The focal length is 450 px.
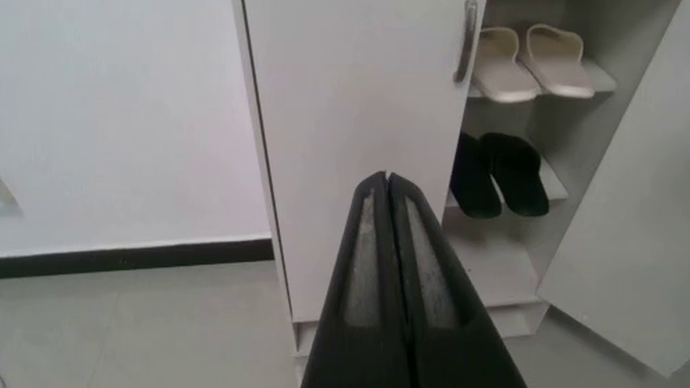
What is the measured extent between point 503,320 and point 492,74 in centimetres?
62.3

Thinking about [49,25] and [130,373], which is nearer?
[49,25]

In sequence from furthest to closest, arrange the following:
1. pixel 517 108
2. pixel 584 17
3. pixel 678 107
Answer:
pixel 517 108 → pixel 584 17 → pixel 678 107

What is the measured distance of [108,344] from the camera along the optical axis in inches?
39.40

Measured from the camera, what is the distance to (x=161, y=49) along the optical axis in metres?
0.78

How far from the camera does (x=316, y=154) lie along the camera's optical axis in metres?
0.59

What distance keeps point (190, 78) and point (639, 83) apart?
0.71 m

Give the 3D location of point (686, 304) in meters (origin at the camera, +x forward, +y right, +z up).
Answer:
(0.690, 0.537, -0.173)

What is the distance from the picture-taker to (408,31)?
0.50 meters

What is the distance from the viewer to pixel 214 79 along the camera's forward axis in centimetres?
82.4

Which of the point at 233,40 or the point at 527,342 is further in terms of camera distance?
the point at 527,342

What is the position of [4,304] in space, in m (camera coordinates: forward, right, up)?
(1.069, -0.812, -0.263)

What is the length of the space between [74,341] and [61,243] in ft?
0.75

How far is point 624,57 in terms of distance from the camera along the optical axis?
2.095 ft

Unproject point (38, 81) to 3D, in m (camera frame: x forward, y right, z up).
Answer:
(0.797, -0.538, 0.198)

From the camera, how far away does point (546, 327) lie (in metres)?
1.05

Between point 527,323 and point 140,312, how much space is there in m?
0.90

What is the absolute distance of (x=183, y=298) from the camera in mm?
1079

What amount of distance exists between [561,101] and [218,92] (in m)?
0.62

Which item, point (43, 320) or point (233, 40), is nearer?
point (233, 40)

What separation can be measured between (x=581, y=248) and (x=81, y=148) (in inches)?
37.68

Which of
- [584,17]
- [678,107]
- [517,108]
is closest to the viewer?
[678,107]

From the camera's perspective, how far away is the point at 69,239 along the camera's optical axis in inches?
41.25
